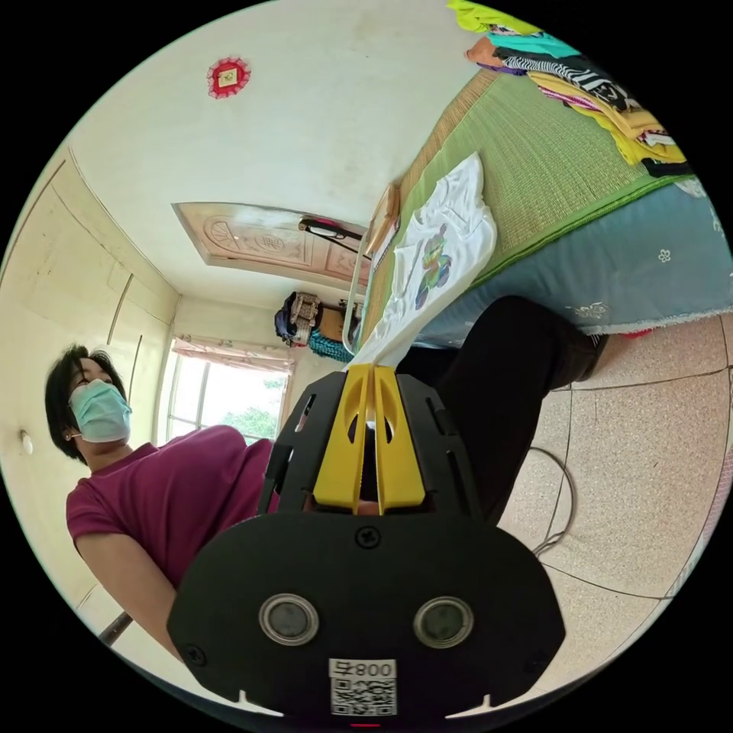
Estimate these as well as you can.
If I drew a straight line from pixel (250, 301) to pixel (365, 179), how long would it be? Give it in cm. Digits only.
254.9
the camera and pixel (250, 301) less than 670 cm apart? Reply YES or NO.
YES
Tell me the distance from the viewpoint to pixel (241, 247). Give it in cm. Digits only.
173.2
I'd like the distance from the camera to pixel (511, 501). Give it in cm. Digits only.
66.6
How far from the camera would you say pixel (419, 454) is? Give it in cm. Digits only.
7.1
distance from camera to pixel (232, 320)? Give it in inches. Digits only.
111.5
